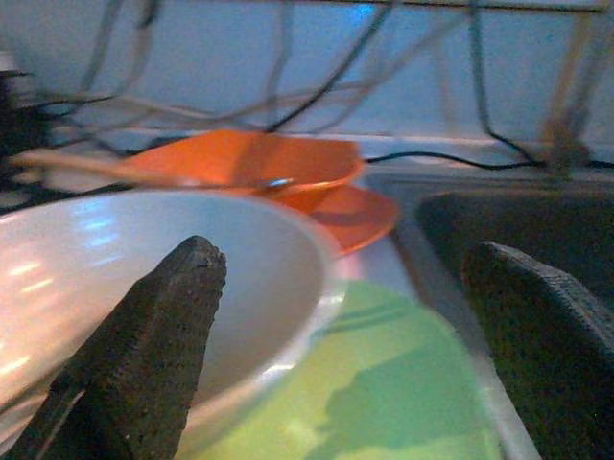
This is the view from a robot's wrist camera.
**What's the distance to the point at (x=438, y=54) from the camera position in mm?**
457 millimetres.

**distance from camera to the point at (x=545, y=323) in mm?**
70 millimetres.

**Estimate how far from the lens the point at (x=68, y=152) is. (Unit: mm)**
462 millimetres.

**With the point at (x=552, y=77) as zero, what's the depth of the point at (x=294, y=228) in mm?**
-287 millimetres.

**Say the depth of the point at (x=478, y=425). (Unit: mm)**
147 millimetres.

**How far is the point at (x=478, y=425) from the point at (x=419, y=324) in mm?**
56 millimetres.

